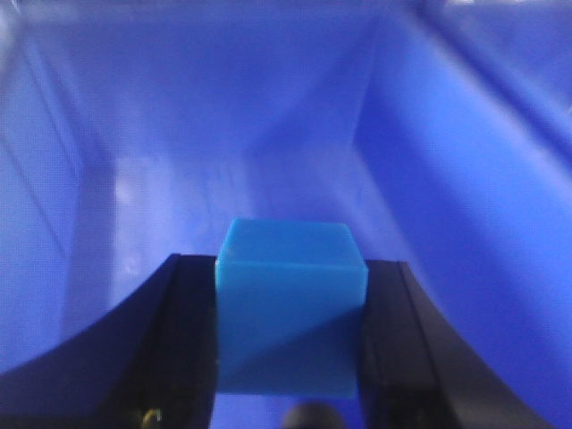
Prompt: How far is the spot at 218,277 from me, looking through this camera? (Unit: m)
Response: About 0.09 m from the camera.

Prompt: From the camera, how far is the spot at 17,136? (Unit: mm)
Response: 317 mm from the camera.

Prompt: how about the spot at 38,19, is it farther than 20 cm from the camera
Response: yes

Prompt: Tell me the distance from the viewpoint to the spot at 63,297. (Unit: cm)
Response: 36 cm, roughly.

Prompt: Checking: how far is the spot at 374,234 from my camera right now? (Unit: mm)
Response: Around 424 mm.

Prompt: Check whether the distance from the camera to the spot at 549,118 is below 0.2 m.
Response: no

